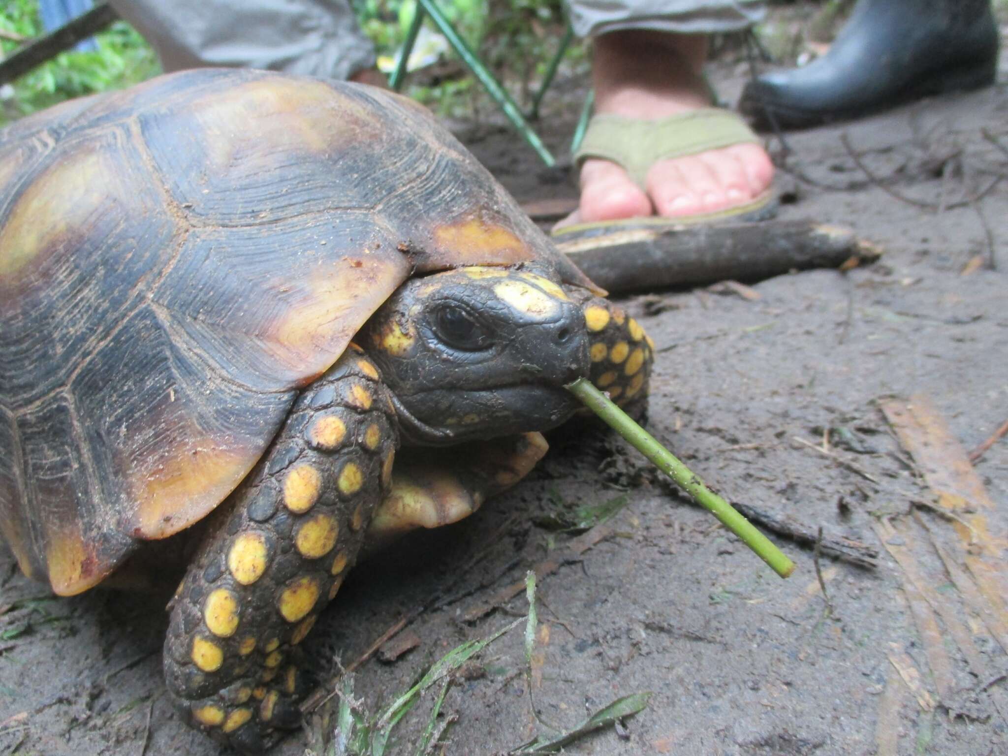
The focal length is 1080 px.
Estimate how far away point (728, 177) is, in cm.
58.6
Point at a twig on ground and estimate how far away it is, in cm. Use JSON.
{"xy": [399, 626], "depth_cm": 35.5}
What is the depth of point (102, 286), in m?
0.343
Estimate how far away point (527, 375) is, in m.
0.332
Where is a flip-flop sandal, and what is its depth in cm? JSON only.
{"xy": [663, 146], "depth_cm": 60.2}
